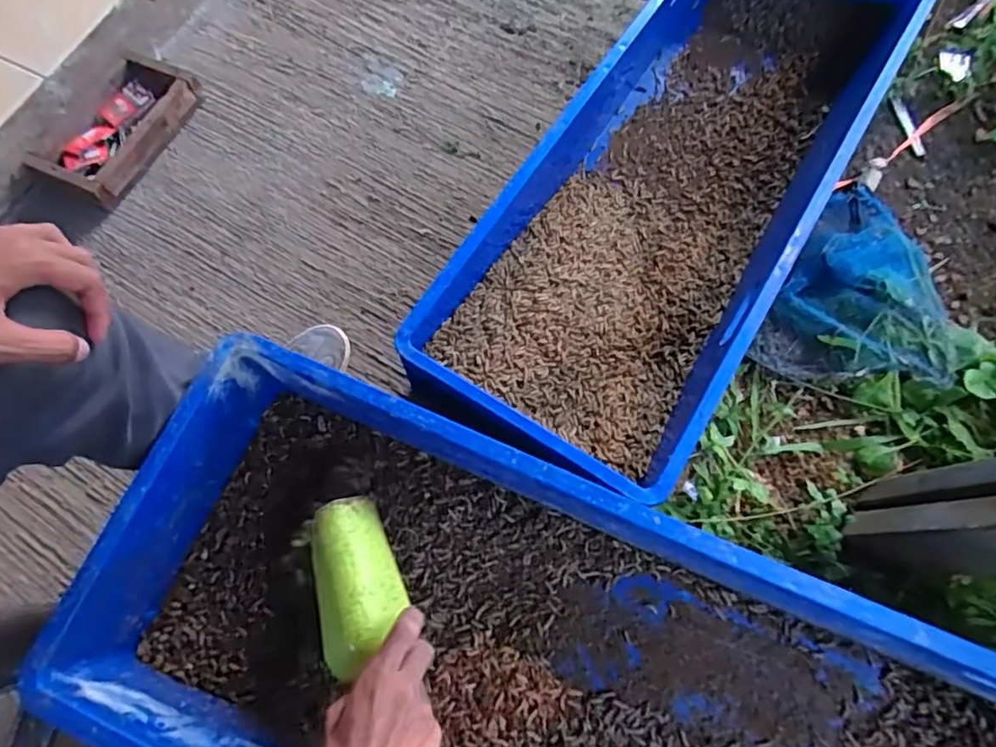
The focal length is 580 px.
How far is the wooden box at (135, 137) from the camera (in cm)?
100.0
